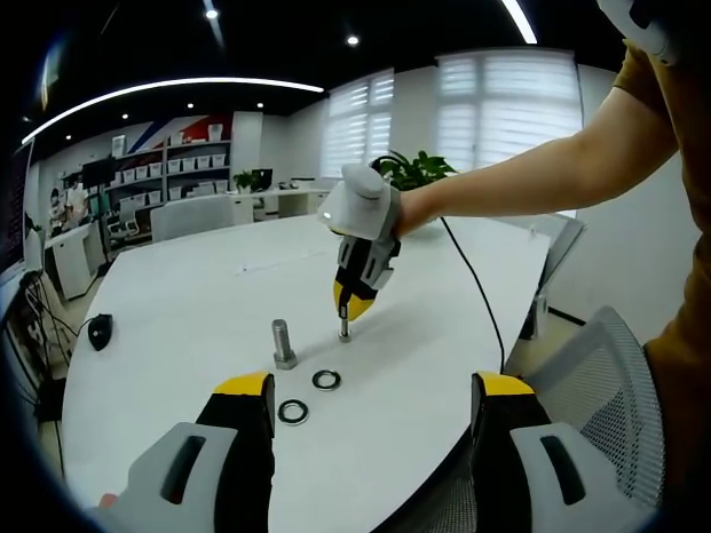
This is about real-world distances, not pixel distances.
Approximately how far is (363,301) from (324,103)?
4.44 meters

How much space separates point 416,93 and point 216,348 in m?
3.06

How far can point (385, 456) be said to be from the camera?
0.18 meters

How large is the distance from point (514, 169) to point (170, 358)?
1.717 feet

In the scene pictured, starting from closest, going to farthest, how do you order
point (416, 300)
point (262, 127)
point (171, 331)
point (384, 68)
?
point (171, 331), point (416, 300), point (384, 68), point (262, 127)

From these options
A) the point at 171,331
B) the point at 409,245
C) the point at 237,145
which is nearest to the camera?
the point at 171,331

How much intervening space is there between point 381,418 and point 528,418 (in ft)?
0.68

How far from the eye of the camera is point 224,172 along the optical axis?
3.62 meters

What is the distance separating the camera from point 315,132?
12.753 ft

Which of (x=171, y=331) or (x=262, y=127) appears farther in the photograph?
(x=262, y=127)

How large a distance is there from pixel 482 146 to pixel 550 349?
186.4 centimetres

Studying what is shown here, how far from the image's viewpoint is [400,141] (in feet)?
8.51

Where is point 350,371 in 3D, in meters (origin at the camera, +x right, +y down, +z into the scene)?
(-0.007, 0.137, 0.298)

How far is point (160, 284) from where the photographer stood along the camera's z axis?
470mm

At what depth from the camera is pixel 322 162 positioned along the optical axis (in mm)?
3828

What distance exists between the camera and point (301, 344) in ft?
1.12

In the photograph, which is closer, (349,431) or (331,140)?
(349,431)

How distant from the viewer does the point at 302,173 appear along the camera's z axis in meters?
4.36

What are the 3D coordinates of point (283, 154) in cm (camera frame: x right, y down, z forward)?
(-155.9, -239.2, 465.6)

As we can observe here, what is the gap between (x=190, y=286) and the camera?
0.48 m

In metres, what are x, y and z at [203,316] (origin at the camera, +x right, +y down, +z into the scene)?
(-0.283, 0.090, 0.379)

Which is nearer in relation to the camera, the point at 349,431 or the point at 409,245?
the point at 349,431

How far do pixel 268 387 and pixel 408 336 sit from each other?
1.020 feet
